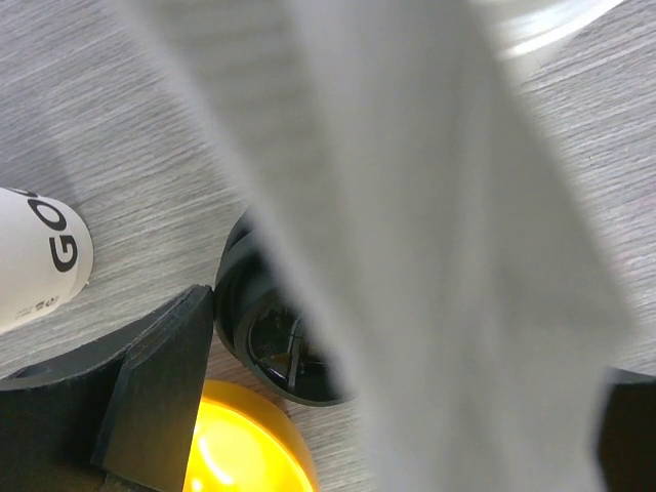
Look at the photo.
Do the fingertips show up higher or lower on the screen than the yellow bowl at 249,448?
higher
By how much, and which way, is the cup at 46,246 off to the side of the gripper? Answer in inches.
left 4.9
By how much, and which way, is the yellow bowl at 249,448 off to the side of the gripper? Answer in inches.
left 1.3
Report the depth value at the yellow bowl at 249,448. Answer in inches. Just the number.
7.4
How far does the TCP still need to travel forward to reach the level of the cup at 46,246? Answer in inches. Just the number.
1.4
